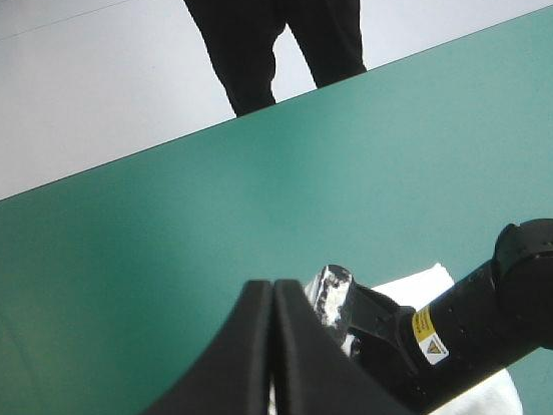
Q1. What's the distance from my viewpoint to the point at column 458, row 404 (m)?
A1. ~0.466 meters

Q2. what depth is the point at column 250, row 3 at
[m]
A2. ~0.911 meters

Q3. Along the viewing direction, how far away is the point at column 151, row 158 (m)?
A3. ~0.678 meters

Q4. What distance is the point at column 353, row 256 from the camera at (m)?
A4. ~0.569 meters

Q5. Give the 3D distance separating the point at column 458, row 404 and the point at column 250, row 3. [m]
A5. ~0.746 meters

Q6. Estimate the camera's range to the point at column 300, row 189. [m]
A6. ~0.627 meters

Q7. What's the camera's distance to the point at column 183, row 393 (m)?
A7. ~0.073 meters

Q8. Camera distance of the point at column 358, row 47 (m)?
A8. ~1.119 meters

